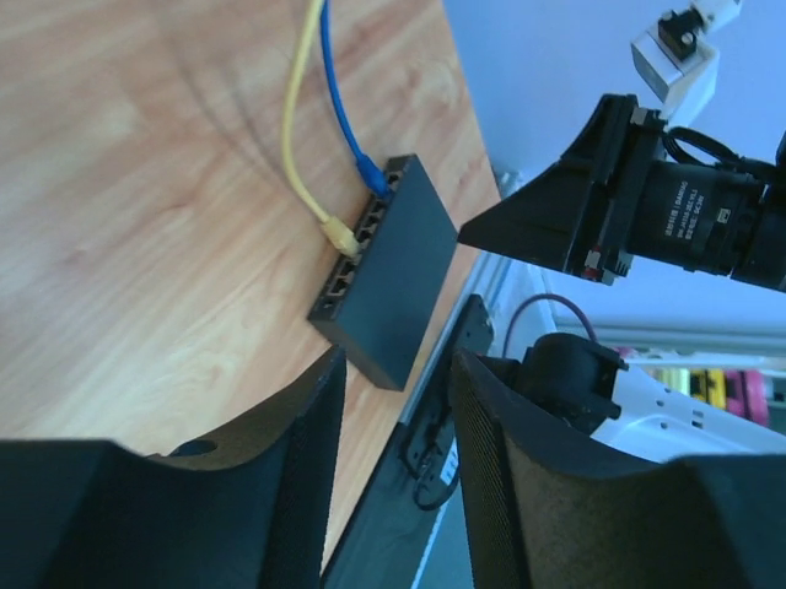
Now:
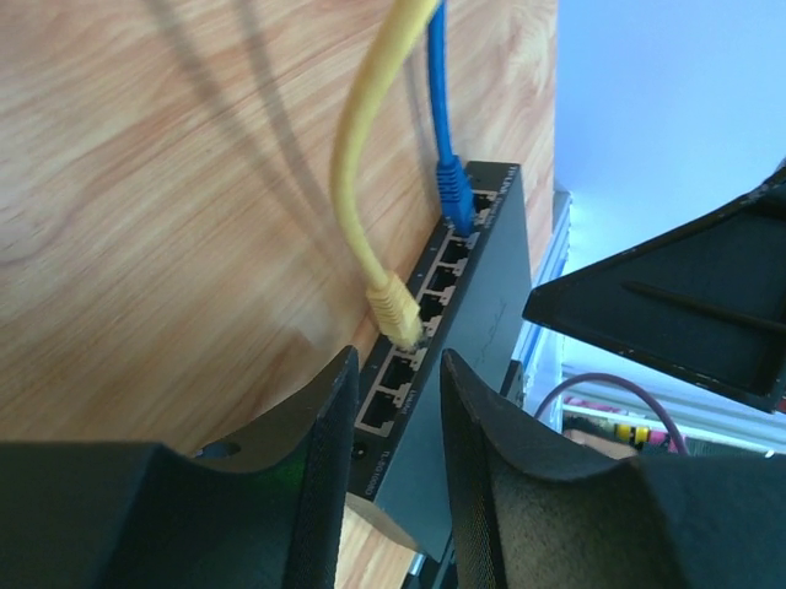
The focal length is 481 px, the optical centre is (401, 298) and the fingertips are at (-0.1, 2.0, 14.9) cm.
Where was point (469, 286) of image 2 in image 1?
[385, 222]
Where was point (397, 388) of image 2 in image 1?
[346, 274]
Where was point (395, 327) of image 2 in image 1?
[339, 242]
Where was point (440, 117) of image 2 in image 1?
[349, 136]
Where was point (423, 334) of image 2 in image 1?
[359, 248]
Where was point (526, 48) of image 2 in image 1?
[428, 82]
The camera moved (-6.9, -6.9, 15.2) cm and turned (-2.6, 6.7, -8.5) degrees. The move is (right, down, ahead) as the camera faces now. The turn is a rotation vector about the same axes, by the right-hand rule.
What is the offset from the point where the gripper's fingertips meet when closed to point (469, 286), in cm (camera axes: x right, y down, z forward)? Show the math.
Same point in image 1: (385, 222)
Lens distortion: small
Without the rotation = (385, 222) rotated by (2.6, -6.7, 8.5) degrees = (341, 193)
Shift in x = 341 - 469 = -128 px
Pixels from centre = 341 - 401 = -60 px
Depth = (focal length · move right - pixels from centre · move ahead) / shift = (481 · (-6.9) - (-60) · 15.2) / (-128) = (-3318.9 - (-912)) / (-128) = -2406.9 / (-128) = 18.8 cm
Right of the camera = (x - centre x) · depth / focal length = (469 - 401) · 18.8 / 481 = 2.7 cm
Down from the camera = (y - centre y) · depth / focal length = (286 - 298) · 18.8 / 481 = -0.5 cm
From the fingertips = (right, down, depth) - fingertips = (2.7, -0.5, 18.8) - (-0.1, 2.0, 14.9) = (2.8, -2.5, 3.9) cm
Is that point where the fingertips would close? no
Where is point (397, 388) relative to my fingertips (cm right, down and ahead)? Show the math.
Same point in image 1: (346, 274)
Lens distortion: small
Without the rotation = (346, 274) rotated by (2.6, -6.7, 8.5) degrees = (294, 239)
Shift in y = 239 - 388 = -149 px
Pixels from centre = 239 - 298 = -59 px
Depth = (focal length · move down - pixels from centre · move ahead) / shift = (481 · (-6.9) - (-59) · 15.2) / (-149) = (-3318.9 - (-896.8)) / (-149) = -2422.1 / (-149) = 16.3 cm
Right of the camera = (x - centre x) · depth / focal length = (397 - 401) · 16.3 / 481 = -0.1 cm
Down from the camera = (y - centre y) · depth / focal length = (388 - 298) · 16.3 / 481 = 3.0 cm
From the fingertips = (right, down, depth) - fingertips = (-0.1, 3.0, 16.3) - (-0.1, 2.0, 14.9) = (0.0, 1.0, 1.4) cm
Is that point where the fingertips would close? maybe
